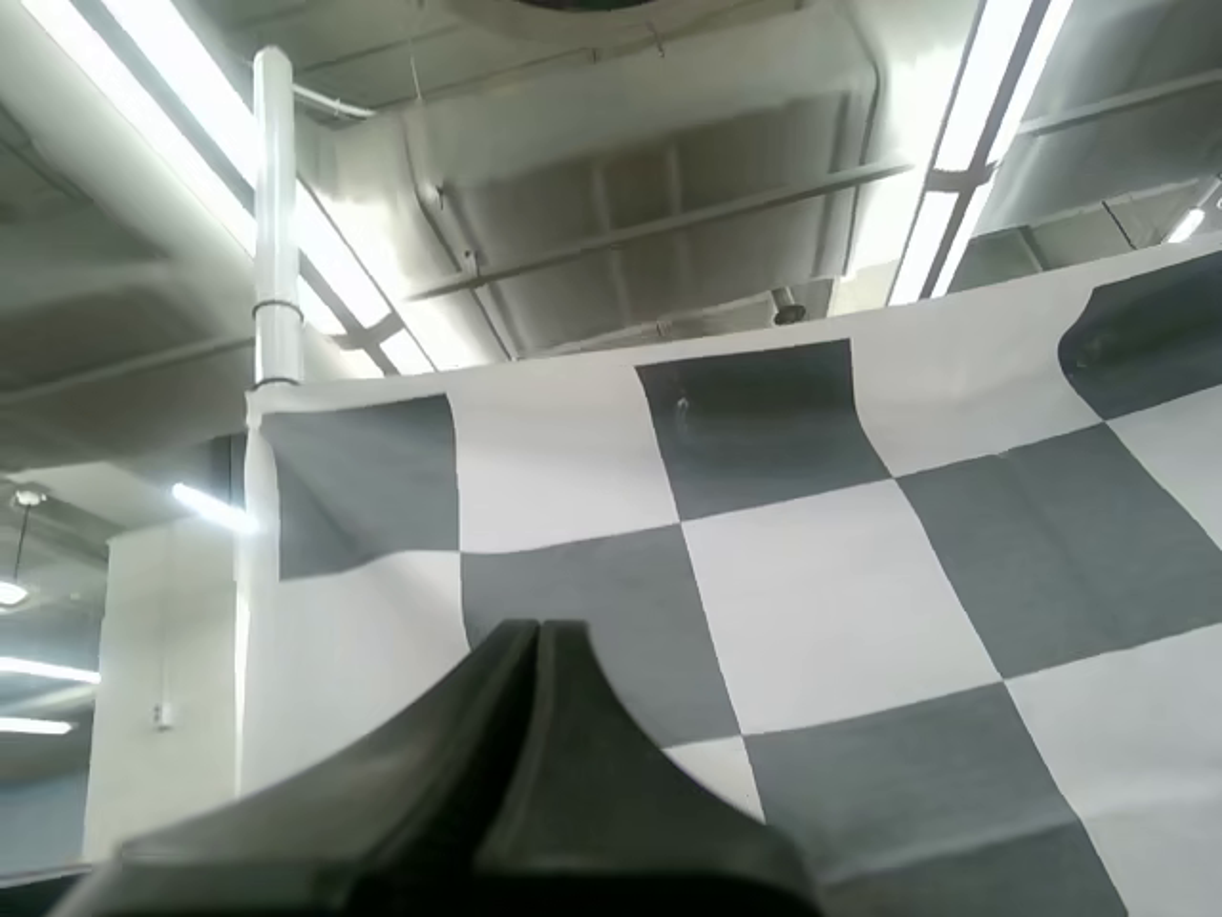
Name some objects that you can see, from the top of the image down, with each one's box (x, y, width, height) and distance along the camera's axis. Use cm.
1. fluorescent ceiling light: [23, 0, 321, 334], 233.5 cm
2. fluorescent ceiling light: [103, 0, 287, 327], 142.2 cm
3. fluorescent ceiling light: [936, 0, 97, 172], 174.2 cm
4. fluorescent ceiling light: [987, 0, 86, 164], 174.9 cm
5. fluorescent ceiling light: [890, 191, 69, 115], 239.5 cm
6. checkered banner: [242, 241, 980, 676], 44.8 cm
7. fluorescent ceiling light: [382, 331, 50, 43], 263.2 cm
8. fluorescent ceiling light: [0, 581, 29, 27], 419.7 cm
9. fluorescent ceiling light: [0, 657, 101, 27], 426.0 cm

